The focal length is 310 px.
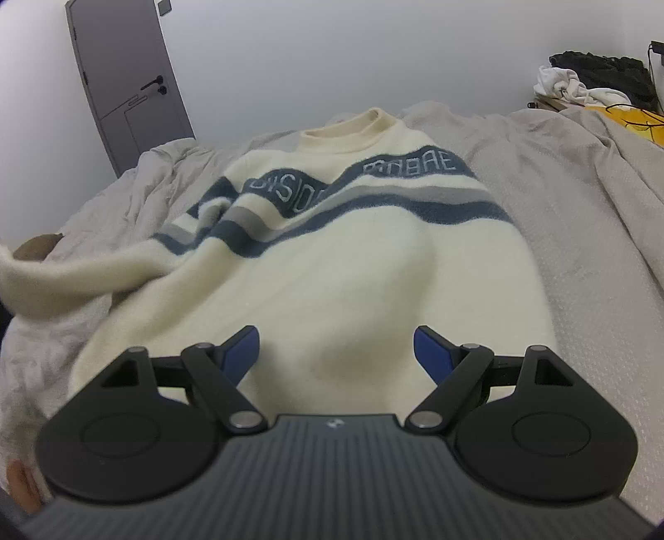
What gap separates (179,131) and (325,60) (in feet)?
3.09

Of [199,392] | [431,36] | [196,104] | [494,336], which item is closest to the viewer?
[199,392]

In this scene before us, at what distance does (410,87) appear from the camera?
3.275ft

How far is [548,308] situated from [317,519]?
242 mm

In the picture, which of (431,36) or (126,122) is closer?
(431,36)

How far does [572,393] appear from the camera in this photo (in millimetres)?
56

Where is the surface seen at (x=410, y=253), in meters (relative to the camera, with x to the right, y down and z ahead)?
(0.062, -0.011, 0.258)

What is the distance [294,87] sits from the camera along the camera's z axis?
113.4 centimetres

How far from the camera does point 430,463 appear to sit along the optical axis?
0.151 ft

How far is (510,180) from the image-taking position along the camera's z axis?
377 mm

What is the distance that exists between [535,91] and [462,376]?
1.16 metres

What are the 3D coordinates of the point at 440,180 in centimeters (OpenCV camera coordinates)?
(12.6, -10.5, 35.5)

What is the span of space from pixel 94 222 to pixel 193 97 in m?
0.92

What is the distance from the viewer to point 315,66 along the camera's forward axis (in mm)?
1049

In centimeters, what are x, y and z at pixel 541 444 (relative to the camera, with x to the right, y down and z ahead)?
(4.0, 3.5, 4.4)

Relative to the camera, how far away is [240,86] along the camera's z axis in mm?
1191

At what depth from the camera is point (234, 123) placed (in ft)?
4.36

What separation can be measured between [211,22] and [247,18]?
20.2 cm

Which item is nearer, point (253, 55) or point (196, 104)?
point (253, 55)

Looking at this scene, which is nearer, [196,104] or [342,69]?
[342,69]

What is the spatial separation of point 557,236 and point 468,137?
305 millimetres

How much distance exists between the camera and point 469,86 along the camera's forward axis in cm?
91.7

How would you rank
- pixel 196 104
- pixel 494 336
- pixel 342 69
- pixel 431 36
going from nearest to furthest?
pixel 494 336 < pixel 431 36 < pixel 342 69 < pixel 196 104
